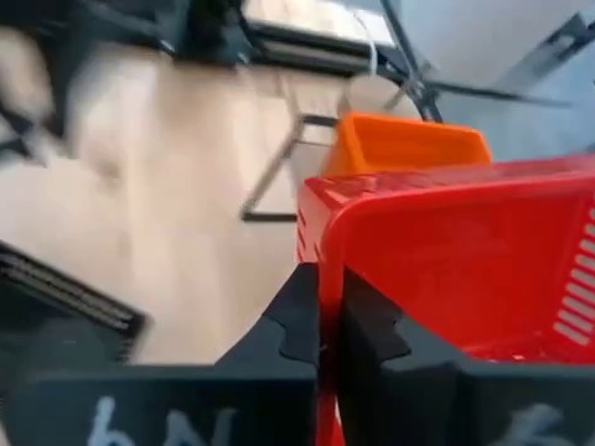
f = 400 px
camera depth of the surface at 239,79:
59.8 cm
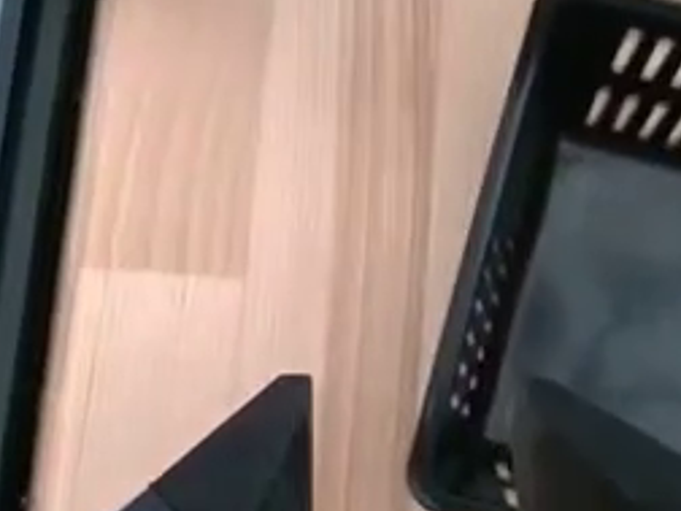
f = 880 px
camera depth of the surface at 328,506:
21.7 cm
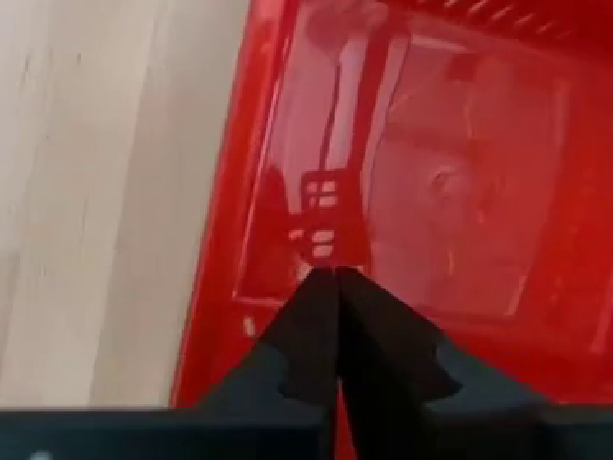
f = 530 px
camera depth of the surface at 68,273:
27.7 cm
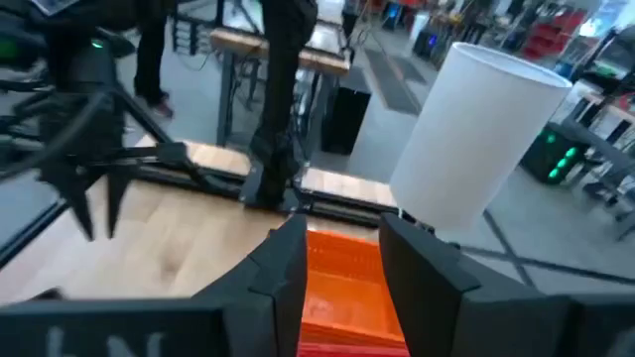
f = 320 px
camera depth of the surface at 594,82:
268.4 cm
